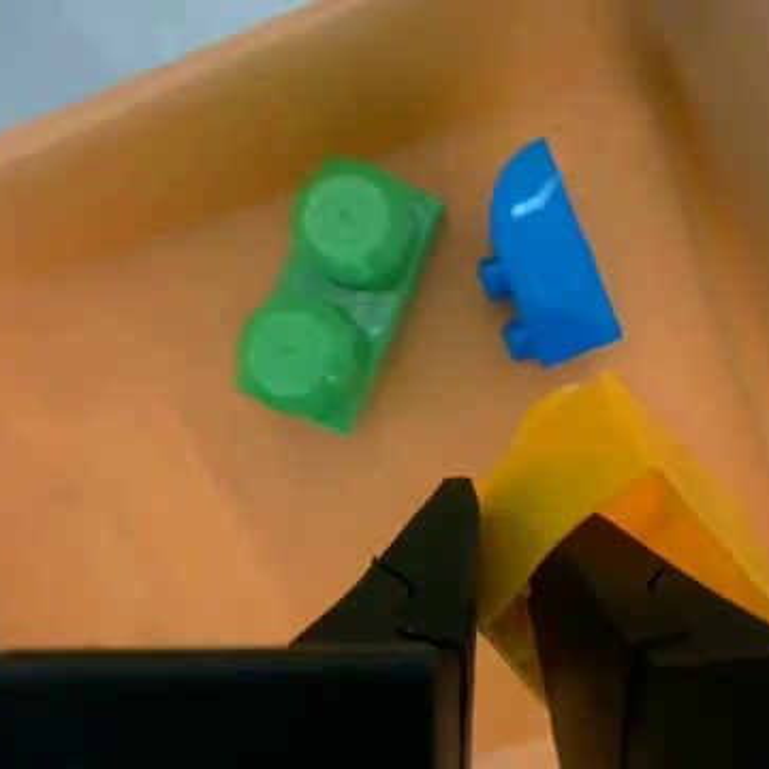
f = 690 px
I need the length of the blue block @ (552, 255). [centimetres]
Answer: Approximately 4.5 cm.
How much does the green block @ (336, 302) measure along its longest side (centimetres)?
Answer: About 5.8 cm.
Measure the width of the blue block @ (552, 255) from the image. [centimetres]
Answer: Something like 2.6 cm.
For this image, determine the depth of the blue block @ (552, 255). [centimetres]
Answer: 15.5 cm.
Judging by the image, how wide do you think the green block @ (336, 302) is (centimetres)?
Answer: Something like 3.2 cm.
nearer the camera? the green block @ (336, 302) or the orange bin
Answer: The green block is nearer the lens.
